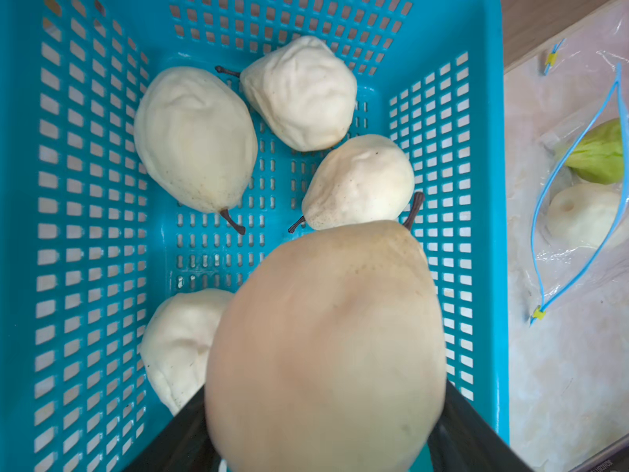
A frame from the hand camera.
The estimated depth of the spot at pixel x=531, y=133 from the camera is 317 millimetres.
The segment joining the spot at pixel x=561, y=406 and the spot at pixel x=597, y=206 has a length of 243 millimetres.
From where the picture was taken, the spot at pixel x=539, y=209 is about 320 millimetres away.
The vector from the spot at pixel x=150, y=397 to the spot at pixel x=205, y=107 has a length of 196 millimetres.
The spot at pixel x=531, y=133 and the spot at pixel x=539, y=209 are 90 millimetres apart.
